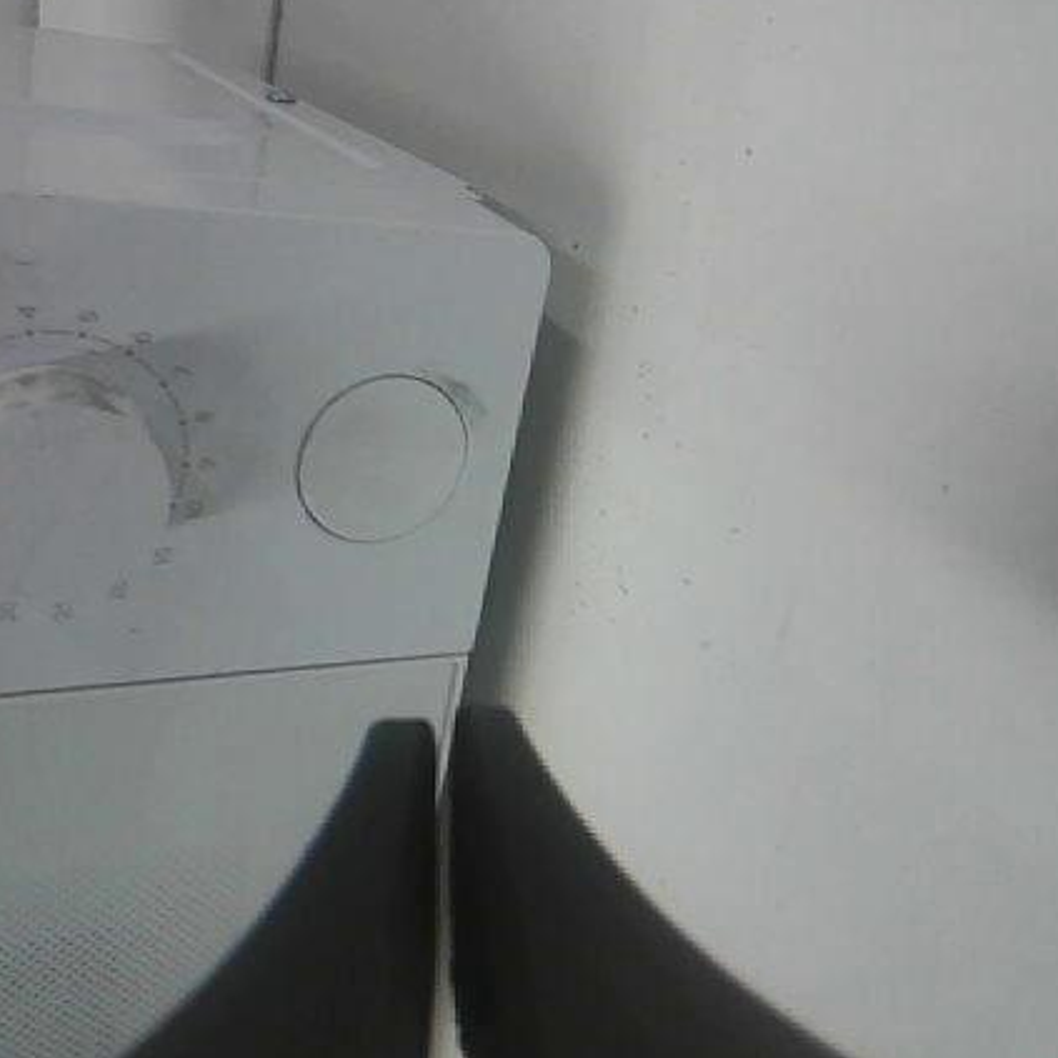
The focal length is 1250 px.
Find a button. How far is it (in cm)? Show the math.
Pixel: (383, 458)
Edge pixels: (298, 457), (466, 457)
Apparent span = 466 - 298 = 168 px
Real span ~ 3.4 cm
Depth = focal length * real span / apparent span = 1250 * 3.4 / 168 = 25.3 cm
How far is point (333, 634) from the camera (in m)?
0.251
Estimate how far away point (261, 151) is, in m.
0.277
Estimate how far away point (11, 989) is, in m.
0.259
